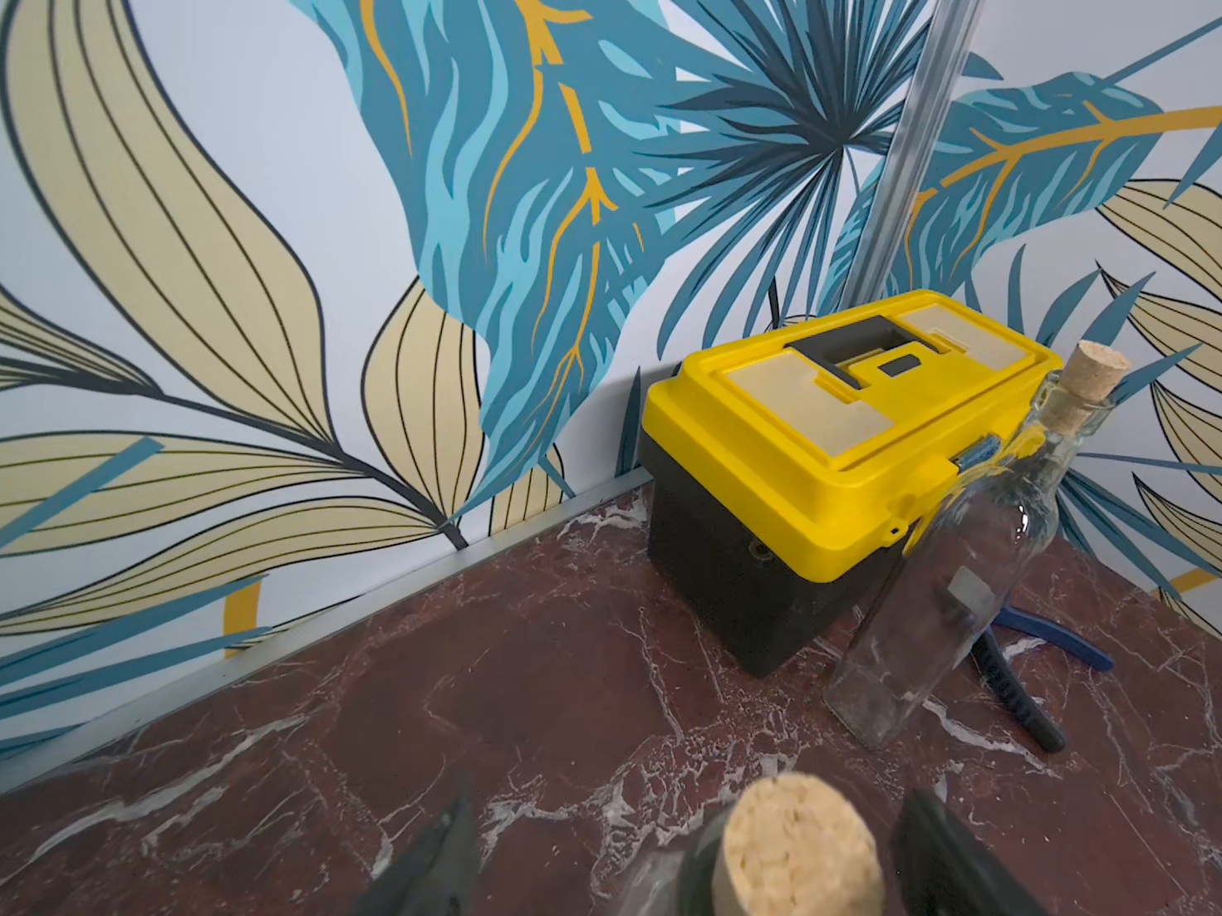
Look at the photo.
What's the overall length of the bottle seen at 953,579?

About 10.5 inches

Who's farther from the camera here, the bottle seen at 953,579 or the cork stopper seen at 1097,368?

The bottle

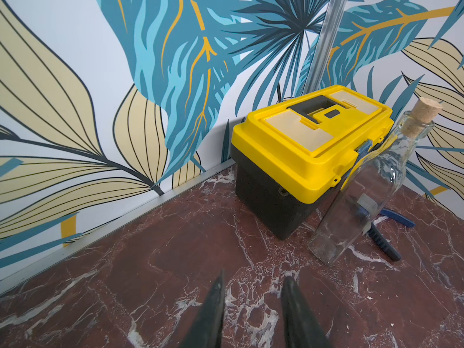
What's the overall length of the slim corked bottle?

About 10.6 inches

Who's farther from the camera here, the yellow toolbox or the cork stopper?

The yellow toolbox

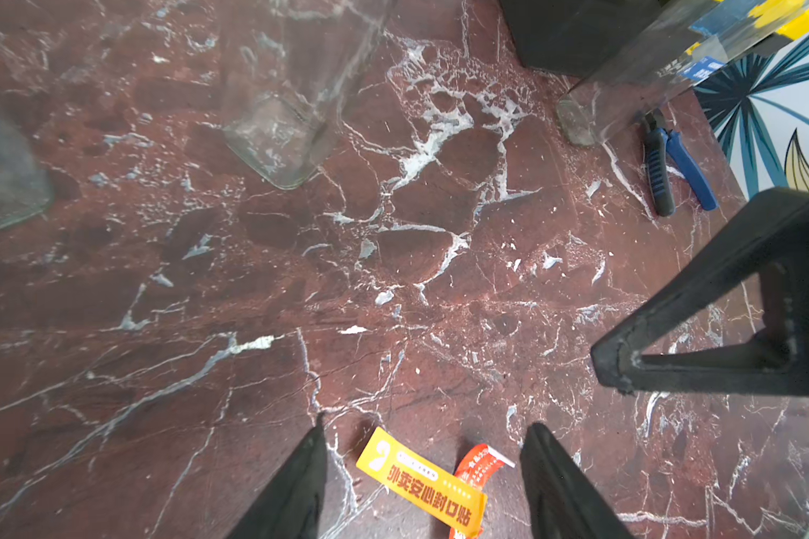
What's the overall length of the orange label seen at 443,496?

About 2.9 inches

